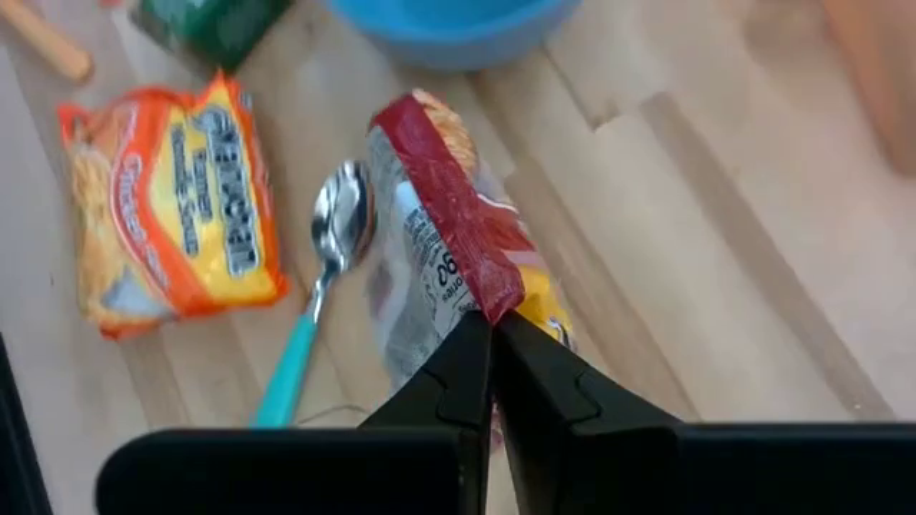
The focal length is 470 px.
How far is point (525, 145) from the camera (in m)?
0.248
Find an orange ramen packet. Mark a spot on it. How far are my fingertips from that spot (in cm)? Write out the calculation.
Where the fingertips would meet: at (501, 334), depth ≈ 10.9 cm
Orange ramen packet: at (176, 223), depth ≈ 23.3 cm
Ahead = object depth − fingertip depth = 23.3 − 10.9 = 12.4 cm
Right of the fingertips ≈ -15.1 cm
Down from the fingertips ≈ -3.4 cm
Straight-line distance = √(ahead² + right² + down²) = √(12.4² + (-15.1)² + (-3.4)²) = 19.8 cm
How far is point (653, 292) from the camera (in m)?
0.227
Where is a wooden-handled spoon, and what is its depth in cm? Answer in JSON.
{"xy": [67, 57], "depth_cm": 30.0}
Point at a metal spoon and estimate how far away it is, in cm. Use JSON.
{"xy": [345, 206], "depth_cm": 24.3}
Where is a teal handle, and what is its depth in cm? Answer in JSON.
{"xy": [275, 415], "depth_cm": 23.9}
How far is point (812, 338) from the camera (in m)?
0.213
